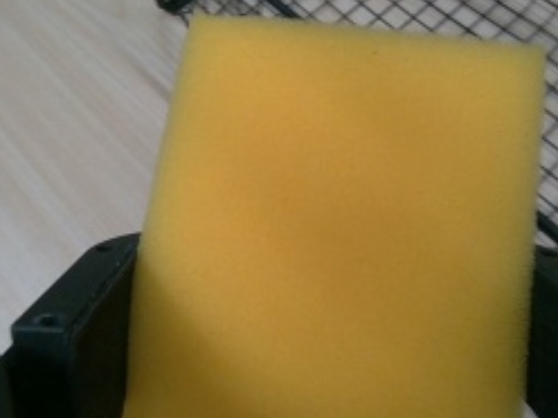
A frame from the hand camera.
How far does the camera sit from pixel 480,57?
Around 9 cm

Could you figure out which of pixel 106,133 and pixel 282,264 is farther away?
Pixel 106,133

Looking from the camera, how much further away is pixel 336,5 than pixel 365,189?
Around 18 cm

camera to pixel 127,416 distance pls
Around 8 cm

